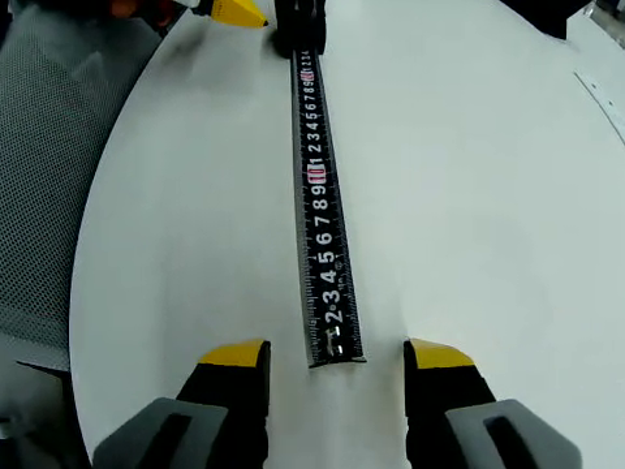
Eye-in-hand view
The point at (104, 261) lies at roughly 6.6 inches from the camera.
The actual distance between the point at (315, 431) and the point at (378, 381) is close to 1.7 inches.
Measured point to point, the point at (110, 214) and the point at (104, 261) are 1.6 inches apart.
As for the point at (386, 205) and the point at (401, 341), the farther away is the point at (386, 205).
